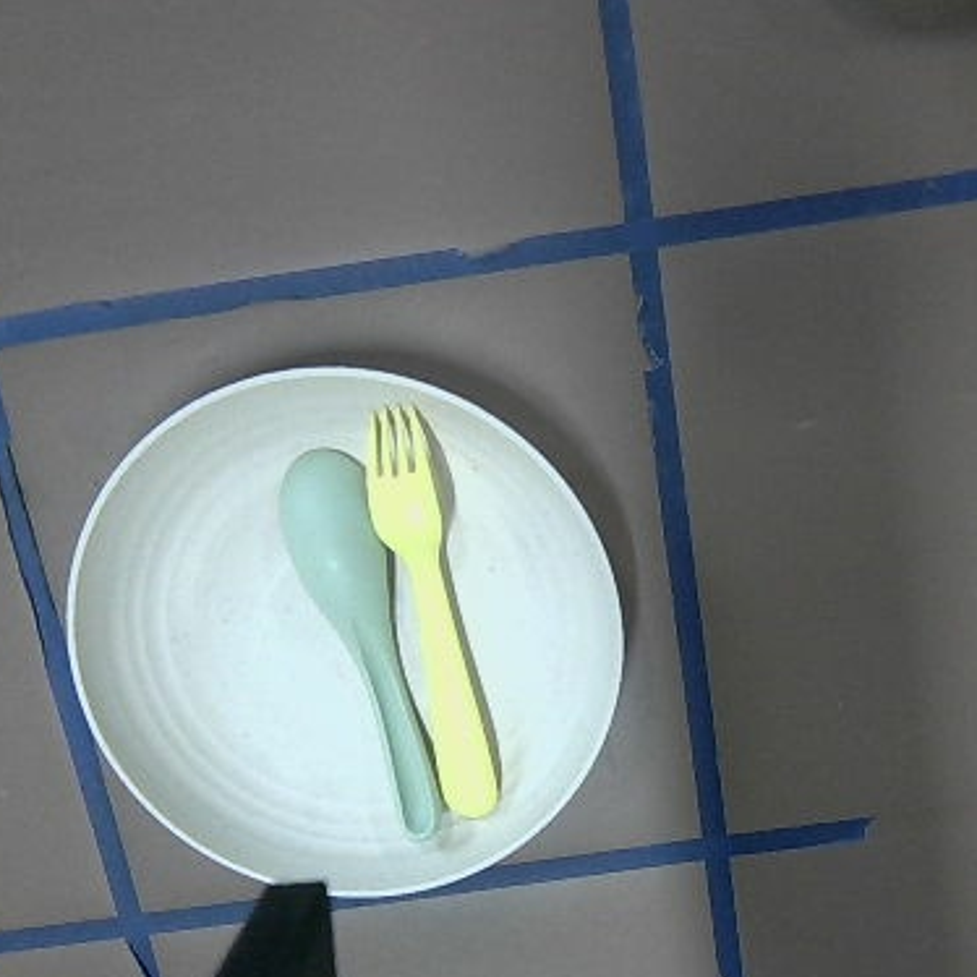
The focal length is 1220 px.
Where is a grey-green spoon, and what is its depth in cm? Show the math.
Position in the image: (335, 547)
Edges: (310, 453), (412, 837)
Span in the image = √((412 − 310)² + (837 − 453)²) = 397 px
True span ≈ 15.0 cm
Depth = focal length × true span / span in the image = 1220 × 15.0 / 397 = 46.1 cm
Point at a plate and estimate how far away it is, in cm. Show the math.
Position in the image: (225, 698)
Edges: (72, 582), (618, 679)
Span in the image = √((618 − 72)² + (679 − 582)²) = 555 px
True span ≈ 19.7 cm
Depth = focal length × true span / span in the image = 1220 × 19.7 / 555 = 43.3 cm
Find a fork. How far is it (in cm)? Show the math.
Position in the image: (406, 502)
Edges: (385, 409), (469, 816)
Span in the image = √((469 − 385)² + (816 − 409)²) = 416 px
True span ≈ 15.4 cm
Depth = focal length × true span / span in the image = 1220 × 15.4 / 416 = 45.2 cm
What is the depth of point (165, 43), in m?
0.403
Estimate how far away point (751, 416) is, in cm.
44.1
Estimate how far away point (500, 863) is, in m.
0.492
